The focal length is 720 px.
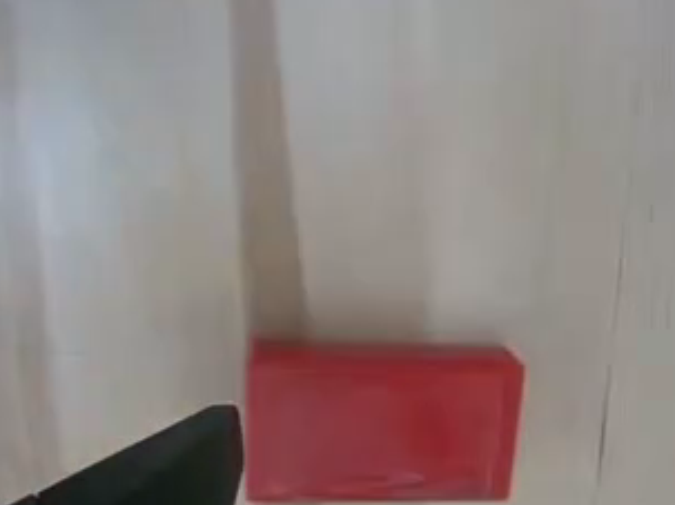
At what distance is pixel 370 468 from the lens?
168 mm

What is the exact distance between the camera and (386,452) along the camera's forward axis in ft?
0.55

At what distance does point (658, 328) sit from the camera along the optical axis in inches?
7.09

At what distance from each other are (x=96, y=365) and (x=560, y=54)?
0.426 ft

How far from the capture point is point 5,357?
0.563 feet

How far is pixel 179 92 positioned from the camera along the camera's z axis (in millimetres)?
164

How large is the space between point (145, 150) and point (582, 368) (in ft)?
0.39

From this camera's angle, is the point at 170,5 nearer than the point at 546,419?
Yes

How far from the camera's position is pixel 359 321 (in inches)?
6.89

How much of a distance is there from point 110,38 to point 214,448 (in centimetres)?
10.1

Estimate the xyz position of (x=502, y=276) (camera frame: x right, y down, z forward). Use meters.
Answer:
(0.041, 0.006, 0.175)

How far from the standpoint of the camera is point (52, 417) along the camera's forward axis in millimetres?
174

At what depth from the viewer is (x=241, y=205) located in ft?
0.55

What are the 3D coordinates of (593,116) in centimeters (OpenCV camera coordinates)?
(6.2, -3.3, 17.0)

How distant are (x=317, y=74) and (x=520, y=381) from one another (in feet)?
0.28

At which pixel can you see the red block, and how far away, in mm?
(384, 426), 167 mm
